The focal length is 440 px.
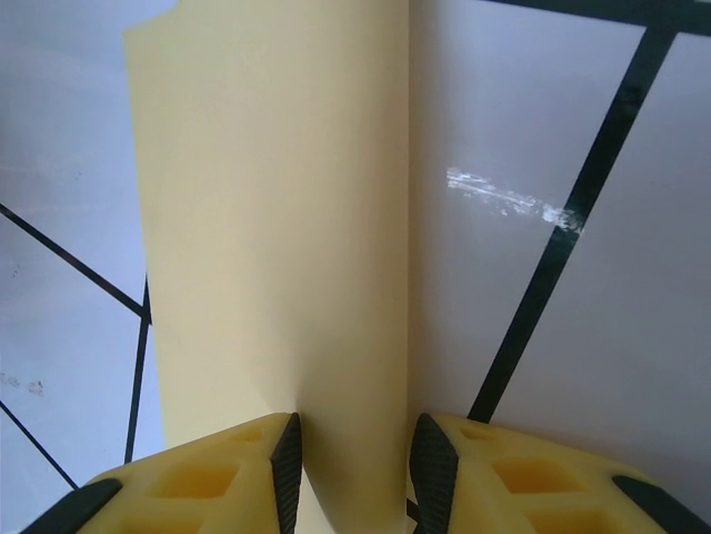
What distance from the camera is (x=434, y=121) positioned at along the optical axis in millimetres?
79

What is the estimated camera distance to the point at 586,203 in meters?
0.069

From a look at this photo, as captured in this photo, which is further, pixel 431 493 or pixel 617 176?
pixel 431 493

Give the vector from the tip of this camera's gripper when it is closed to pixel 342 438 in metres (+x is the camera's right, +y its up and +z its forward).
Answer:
(-0.005, -0.001, 0.001)

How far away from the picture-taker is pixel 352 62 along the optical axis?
0.262 ft

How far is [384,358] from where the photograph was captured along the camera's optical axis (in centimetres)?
8.7

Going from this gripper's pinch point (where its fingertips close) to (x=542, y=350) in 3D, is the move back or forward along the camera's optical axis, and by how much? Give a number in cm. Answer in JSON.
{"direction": "back", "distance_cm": 1.7}

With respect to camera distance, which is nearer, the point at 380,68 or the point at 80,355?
the point at 380,68

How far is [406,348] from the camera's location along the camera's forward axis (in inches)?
3.49

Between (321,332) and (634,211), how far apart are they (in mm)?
61

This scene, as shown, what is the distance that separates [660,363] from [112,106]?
14.5cm

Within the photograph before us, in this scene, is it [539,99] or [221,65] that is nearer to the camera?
[539,99]

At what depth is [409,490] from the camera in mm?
95

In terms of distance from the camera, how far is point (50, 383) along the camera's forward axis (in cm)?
17.9

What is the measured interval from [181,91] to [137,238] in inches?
1.85

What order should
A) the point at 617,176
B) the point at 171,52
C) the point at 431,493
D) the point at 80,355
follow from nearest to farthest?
the point at 617,176 < the point at 431,493 < the point at 171,52 < the point at 80,355

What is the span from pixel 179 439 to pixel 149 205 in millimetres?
73

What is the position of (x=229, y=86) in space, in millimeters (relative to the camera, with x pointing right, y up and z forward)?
(-28, 42, 99)

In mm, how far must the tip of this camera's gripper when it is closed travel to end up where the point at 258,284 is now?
41

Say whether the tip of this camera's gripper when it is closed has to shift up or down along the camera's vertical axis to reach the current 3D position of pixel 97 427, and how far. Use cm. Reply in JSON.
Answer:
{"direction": "down", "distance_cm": 2.5}

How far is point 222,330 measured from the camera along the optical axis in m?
0.114

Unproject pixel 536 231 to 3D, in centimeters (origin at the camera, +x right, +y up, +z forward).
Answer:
(3.0, 0.7, 7.3)

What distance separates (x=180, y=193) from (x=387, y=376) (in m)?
0.072

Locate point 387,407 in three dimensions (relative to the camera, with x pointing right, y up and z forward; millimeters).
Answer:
(6, -27, 89)

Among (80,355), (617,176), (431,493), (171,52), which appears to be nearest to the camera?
(617,176)

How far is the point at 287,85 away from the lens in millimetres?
89

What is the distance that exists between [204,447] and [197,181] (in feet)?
0.215
